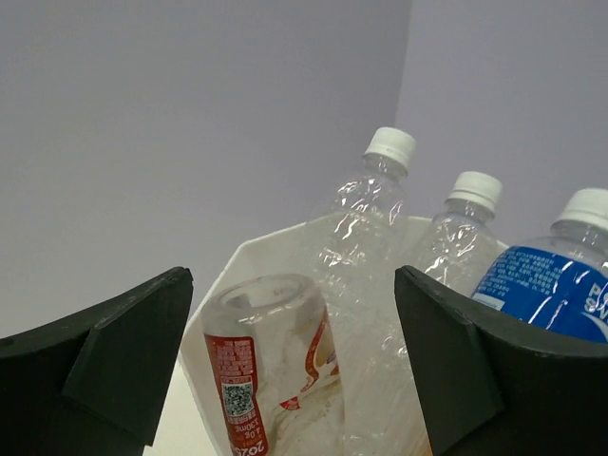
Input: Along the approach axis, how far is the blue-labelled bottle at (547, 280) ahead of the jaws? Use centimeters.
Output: 0.8 cm
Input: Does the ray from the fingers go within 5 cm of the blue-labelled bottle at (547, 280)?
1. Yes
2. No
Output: 2
